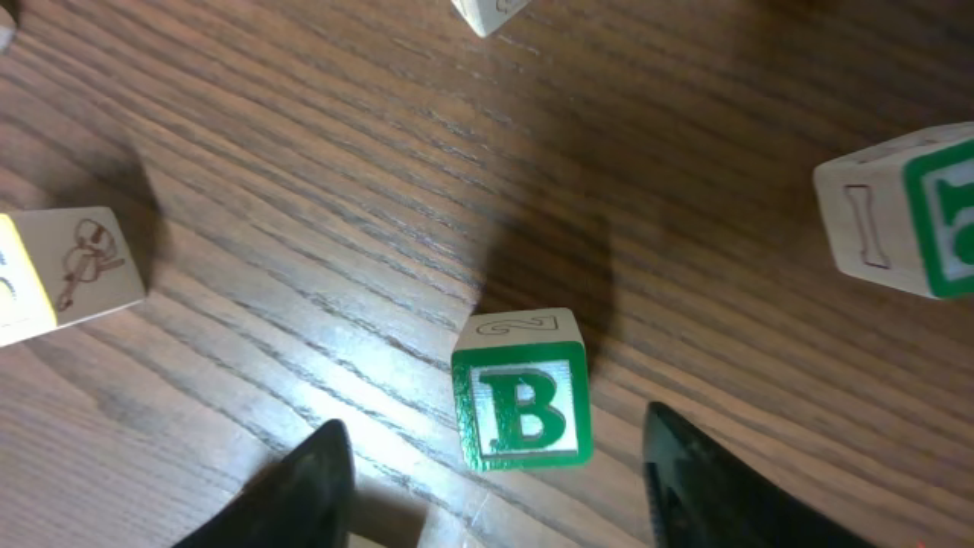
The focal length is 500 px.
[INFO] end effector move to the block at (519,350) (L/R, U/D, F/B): 1 centimetre to the right, 1 centimetre up, 2 centimetres forward
